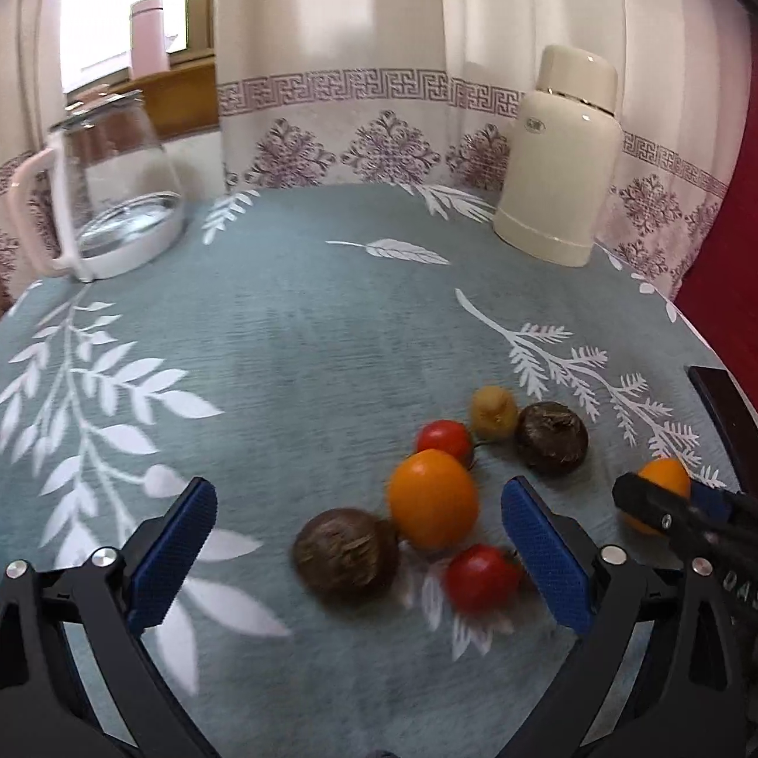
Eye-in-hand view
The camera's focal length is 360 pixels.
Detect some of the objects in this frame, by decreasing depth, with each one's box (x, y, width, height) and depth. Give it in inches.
- glass electric kettle: [8, 85, 177, 197]; 11.6 in
- cream thermos: [494, 45, 129, 222]; 9.4 in
- small yellow-green fruit: [470, 386, 49, 56]; 6.6 in
- red cherry tomato: [415, 419, 59, 49]; 6.1 in
- orange fruit: [387, 449, 92, 101]; 5.0 in
- red cherry tomato: [444, 545, 79, 70]; 4.4 in

